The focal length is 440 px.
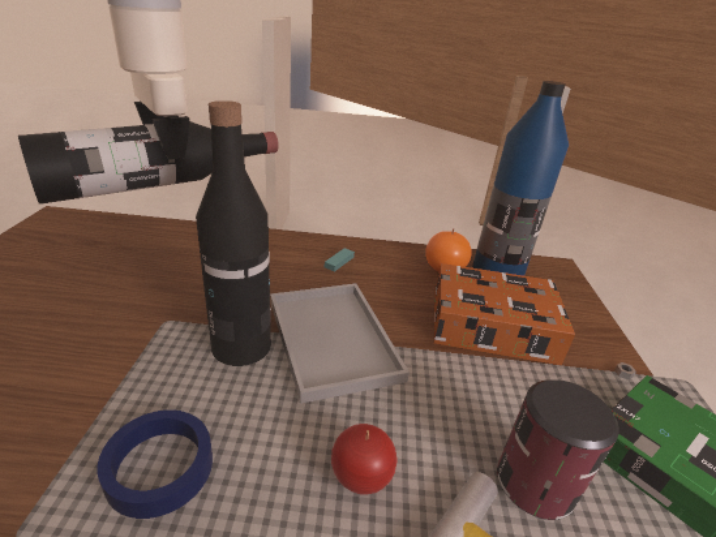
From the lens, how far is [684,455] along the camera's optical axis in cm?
44.4

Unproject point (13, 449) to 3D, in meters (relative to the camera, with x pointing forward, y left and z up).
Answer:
(0.421, 0.337, -0.177)

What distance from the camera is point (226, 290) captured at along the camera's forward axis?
18.92 inches

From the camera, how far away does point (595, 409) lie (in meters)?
0.388

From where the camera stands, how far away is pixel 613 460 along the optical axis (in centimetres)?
46.4

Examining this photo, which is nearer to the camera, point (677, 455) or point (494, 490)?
point (494, 490)

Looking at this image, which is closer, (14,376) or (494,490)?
(494,490)

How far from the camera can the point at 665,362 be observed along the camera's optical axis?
1641 millimetres

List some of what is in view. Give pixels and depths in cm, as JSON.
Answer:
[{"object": "tray", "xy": [335, 343], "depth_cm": 58.8}, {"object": "box", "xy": [686, 460], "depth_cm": 43.9}, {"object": "bottle", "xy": [120, 159], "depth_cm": 50.0}, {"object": "can", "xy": [556, 447], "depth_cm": 36.7}]

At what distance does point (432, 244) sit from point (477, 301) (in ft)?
0.543

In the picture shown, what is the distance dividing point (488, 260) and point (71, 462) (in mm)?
626

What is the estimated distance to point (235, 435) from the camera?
17.99 inches

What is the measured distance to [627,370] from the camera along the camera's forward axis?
0.595 meters

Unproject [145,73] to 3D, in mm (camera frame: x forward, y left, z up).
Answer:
(480, 234, 214)

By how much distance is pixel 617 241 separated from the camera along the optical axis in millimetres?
2474

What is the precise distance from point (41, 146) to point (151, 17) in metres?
0.180

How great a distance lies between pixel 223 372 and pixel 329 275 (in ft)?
0.853
